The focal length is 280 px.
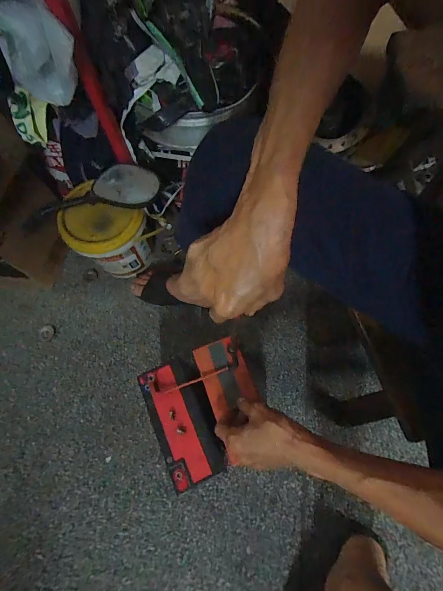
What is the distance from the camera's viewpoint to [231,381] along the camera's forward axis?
439mm

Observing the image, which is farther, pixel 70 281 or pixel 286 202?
pixel 70 281

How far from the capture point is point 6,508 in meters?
0.527

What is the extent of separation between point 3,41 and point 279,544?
86.0cm

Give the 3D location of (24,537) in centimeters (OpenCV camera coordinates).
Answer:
(-35.6, 43.7, 51.0)

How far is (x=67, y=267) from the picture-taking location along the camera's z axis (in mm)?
706

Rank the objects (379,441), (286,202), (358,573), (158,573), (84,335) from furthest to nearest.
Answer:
(84,335) → (379,441) → (158,573) → (358,573) → (286,202)

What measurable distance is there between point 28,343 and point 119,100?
1.782ft

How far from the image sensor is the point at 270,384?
602 millimetres

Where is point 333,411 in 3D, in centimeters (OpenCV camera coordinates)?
(22.8, 23.7, 57.6)

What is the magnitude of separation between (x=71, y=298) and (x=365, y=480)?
681 mm

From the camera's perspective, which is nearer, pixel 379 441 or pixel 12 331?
pixel 379 441

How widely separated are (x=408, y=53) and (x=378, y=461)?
0.489 metres

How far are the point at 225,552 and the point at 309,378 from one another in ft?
1.138

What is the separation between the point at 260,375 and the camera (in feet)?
1.990

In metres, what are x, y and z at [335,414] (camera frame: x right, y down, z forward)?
(0.231, 0.241, 0.573)

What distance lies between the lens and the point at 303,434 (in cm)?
31.4

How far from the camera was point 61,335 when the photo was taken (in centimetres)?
65.7

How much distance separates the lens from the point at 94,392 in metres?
0.603

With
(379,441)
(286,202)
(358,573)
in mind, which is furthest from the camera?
(379,441)

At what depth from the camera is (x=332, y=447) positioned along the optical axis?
29.6 cm

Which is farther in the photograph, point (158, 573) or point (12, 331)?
point (12, 331)

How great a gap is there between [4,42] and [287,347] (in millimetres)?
663
